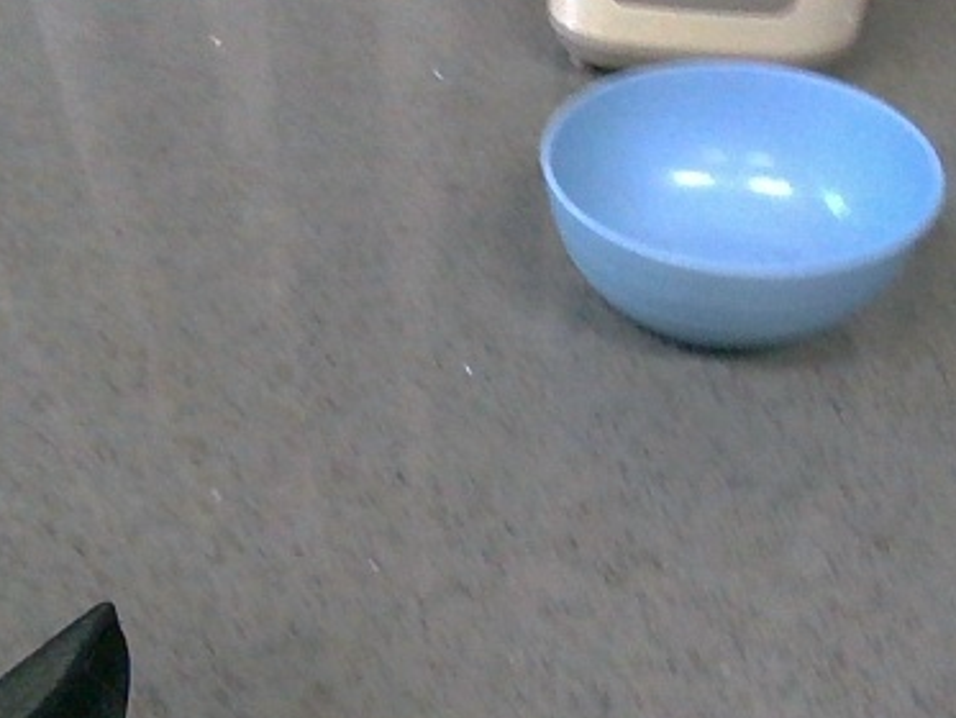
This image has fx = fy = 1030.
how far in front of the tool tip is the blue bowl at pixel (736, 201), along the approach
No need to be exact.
Around 0.32 meters
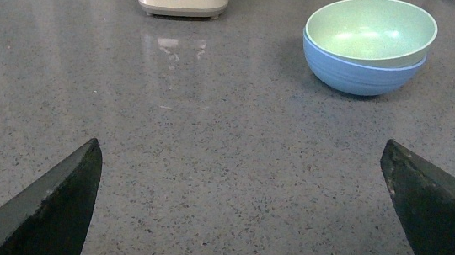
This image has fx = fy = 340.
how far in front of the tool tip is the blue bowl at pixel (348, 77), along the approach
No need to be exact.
Around 0.23 meters
